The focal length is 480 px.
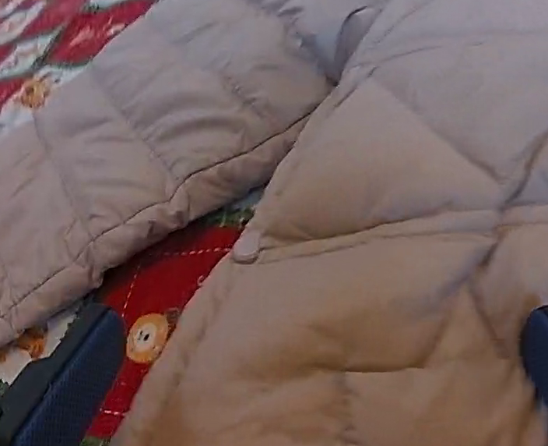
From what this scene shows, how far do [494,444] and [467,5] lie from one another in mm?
169

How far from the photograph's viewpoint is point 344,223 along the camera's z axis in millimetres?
135

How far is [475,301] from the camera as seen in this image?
0.10 m

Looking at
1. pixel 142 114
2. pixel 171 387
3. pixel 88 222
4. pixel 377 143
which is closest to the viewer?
pixel 171 387

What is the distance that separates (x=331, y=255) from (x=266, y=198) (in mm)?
46

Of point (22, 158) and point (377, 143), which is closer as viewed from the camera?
point (377, 143)

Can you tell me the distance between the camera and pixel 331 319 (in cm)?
11.2

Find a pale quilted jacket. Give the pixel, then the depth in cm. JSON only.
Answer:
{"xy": [513, 179], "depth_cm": 11.4}

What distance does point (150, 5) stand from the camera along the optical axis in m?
0.39

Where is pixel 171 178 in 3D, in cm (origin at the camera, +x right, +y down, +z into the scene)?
(-4.3, -1.8, 19.9)

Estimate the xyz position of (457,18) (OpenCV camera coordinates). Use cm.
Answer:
(7.2, -8.1, 16.9)

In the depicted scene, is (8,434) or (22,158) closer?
(8,434)

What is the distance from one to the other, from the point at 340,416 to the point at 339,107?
0.11 m

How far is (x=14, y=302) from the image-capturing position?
0.18 metres

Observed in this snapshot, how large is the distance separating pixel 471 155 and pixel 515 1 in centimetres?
9.8

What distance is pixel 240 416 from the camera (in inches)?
4.00

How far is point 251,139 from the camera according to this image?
199 millimetres

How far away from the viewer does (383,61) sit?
170 mm
